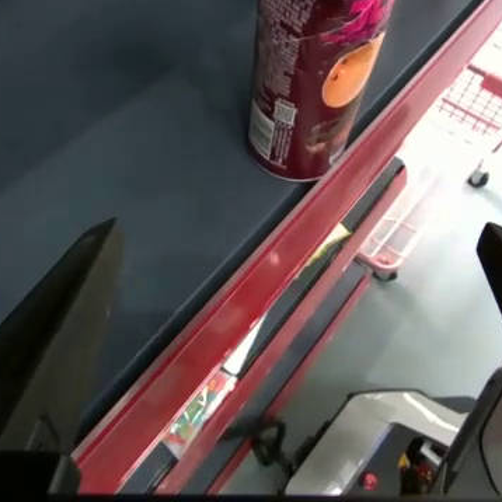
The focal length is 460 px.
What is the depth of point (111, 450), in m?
0.221
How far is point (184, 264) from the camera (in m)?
0.266
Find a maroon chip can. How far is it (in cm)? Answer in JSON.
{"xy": [319, 34], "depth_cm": 21.9}
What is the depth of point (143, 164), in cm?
30.0
